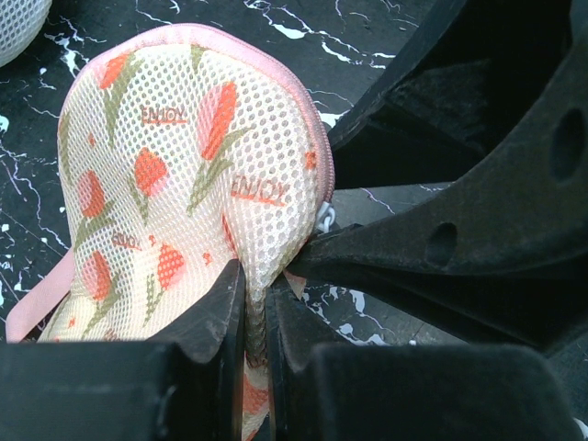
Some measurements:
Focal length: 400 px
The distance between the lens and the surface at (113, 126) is 0.166 m.
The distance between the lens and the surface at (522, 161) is 0.057 m.
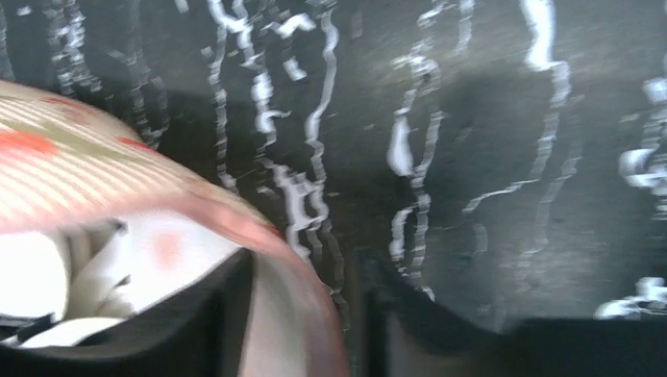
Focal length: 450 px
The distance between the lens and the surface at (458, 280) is 0.218 m.
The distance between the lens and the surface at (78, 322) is 0.245 m.
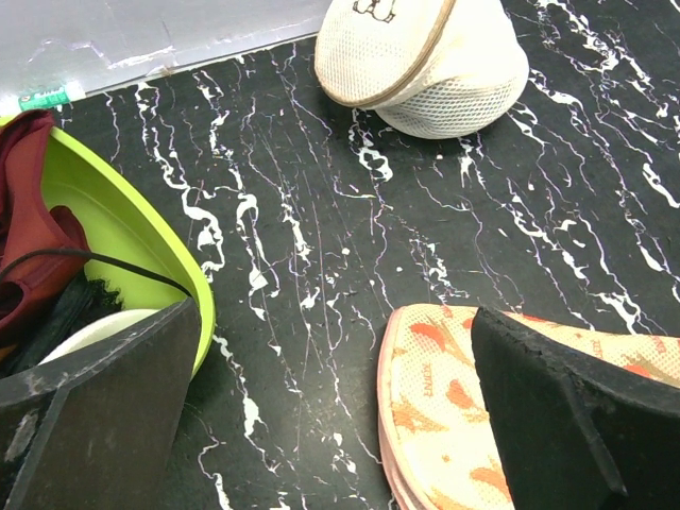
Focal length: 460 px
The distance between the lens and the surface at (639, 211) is 0.425 m.
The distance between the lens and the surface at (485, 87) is 0.394 m.
